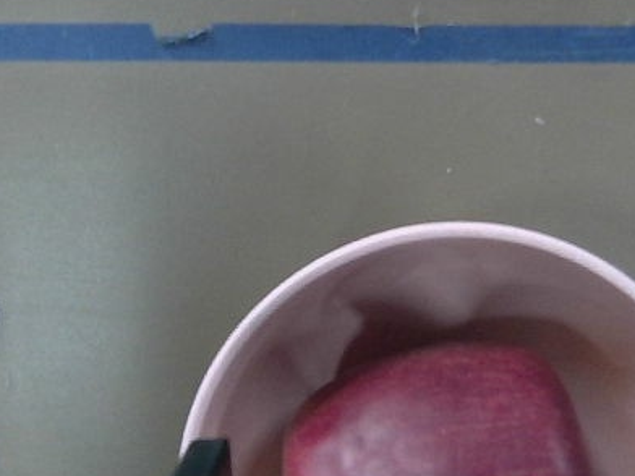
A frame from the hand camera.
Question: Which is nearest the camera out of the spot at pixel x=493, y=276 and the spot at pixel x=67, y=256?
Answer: spot at pixel x=493, y=276

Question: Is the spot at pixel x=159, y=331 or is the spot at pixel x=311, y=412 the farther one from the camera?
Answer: spot at pixel x=159, y=331

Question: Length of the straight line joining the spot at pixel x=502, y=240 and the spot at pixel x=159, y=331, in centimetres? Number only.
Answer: 10.5

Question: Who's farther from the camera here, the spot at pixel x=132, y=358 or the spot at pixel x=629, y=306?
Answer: spot at pixel x=132, y=358

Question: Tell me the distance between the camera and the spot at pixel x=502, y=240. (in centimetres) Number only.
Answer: 16.0

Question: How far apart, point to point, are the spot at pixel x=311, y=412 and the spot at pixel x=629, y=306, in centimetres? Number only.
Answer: 7.5

